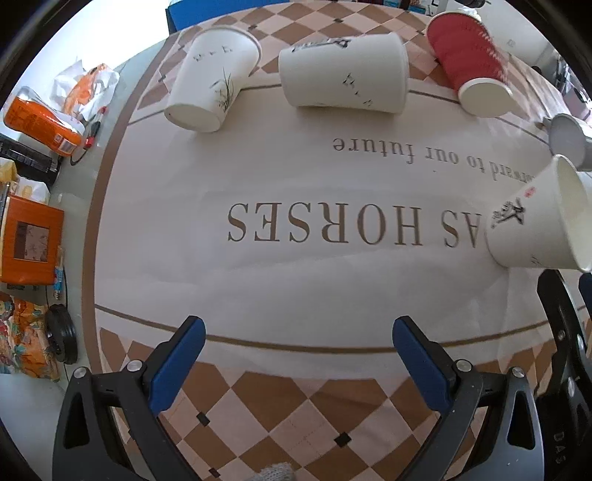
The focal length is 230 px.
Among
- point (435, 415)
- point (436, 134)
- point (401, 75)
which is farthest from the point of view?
point (436, 134)

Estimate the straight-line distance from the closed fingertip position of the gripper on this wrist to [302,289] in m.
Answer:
0.026

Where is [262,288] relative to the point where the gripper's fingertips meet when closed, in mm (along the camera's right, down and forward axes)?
(-24, -9, 27)

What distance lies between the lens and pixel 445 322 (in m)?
0.139

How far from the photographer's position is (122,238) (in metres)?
0.179

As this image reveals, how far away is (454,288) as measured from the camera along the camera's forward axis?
0.141 meters

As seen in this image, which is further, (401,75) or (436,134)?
(436,134)

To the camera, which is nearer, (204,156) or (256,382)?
(256,382)

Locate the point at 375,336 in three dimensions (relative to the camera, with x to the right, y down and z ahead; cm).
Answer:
(5.4, 5.9, 14.5)

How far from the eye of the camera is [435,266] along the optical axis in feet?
0.475

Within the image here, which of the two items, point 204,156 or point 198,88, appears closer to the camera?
point 198,88

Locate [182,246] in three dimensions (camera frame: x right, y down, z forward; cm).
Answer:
(-9.3, -0.4, 16.9)

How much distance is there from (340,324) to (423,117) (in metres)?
0.193

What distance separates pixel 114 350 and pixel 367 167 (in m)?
0.302

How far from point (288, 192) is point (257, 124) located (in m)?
0.073

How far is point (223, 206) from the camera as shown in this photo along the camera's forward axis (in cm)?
16.8

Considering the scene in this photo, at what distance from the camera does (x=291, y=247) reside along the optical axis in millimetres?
158

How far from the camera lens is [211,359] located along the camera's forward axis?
156 mm

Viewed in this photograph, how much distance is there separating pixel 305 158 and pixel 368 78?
0.258ft

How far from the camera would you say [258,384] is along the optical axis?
0.490ft

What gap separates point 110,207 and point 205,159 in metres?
0.133

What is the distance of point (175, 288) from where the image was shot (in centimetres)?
16.5

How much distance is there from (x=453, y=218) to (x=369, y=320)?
0.337 ft

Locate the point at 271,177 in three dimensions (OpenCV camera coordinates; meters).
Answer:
(-0.020, -0.056, 0.166)

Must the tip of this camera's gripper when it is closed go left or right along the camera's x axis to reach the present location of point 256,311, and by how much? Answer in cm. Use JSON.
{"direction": "left", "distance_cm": 2.9}

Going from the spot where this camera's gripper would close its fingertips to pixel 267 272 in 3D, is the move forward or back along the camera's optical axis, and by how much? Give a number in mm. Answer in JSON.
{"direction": "forward", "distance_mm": 28}

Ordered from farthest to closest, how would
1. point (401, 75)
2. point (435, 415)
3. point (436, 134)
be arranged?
point (436, 134) > point (435, 415) > point (401, 75)
